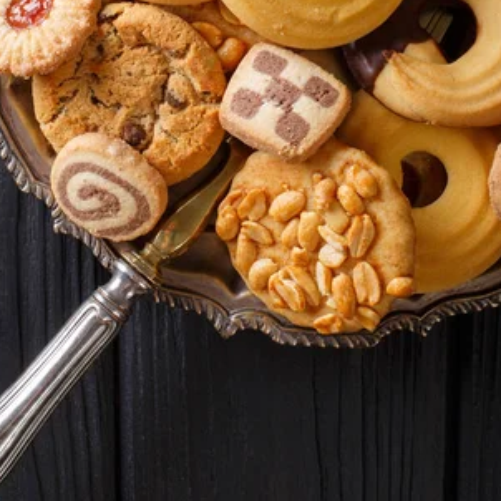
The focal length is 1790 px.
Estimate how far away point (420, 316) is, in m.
0.53
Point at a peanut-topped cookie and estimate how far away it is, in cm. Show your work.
Position in the image: (321, 238)
Endpoints: (233, 181), (412, 292)
Span in the image = sqrt((412 - 233)^2 + (292 - 181)^2) = 211 px
Real span: about 6.0 cm
Depth = focal length * real span / span in the image = 1790 * 6.0 / 211 = 50.9 cm
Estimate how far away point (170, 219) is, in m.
0.52
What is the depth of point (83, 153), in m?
0.51
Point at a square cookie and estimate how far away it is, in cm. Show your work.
Position in the image: (282, 103)
Endpoints: (226, 90), (344, 116)
Span in the image = sqrt((344 - 226)^2 + (116 - 90)^2) = 121 px
Real span: about 3.4 cm
Depth = focal length * real span / span in the image = 1790 * 3.4 / 121 = 50.3 cm
